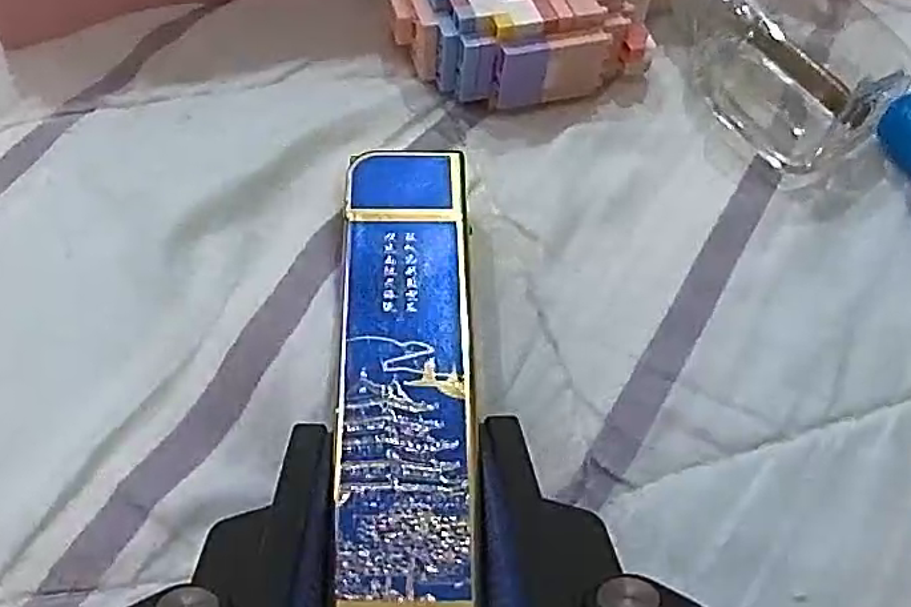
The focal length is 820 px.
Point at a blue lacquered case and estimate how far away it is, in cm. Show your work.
Position in the image: (403, 426)
Opposite edges: (339, 394), (471, 394)
Span in pixels = 471 - 339 = 132 px
Actual span ≈ 1.8 cm
Depth = focal length × actual span / span in pixels = 820 × 1.8 / 132 = 11.2 cm
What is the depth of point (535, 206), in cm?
15.1
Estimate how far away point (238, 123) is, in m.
0.160
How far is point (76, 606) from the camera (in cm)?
10.7
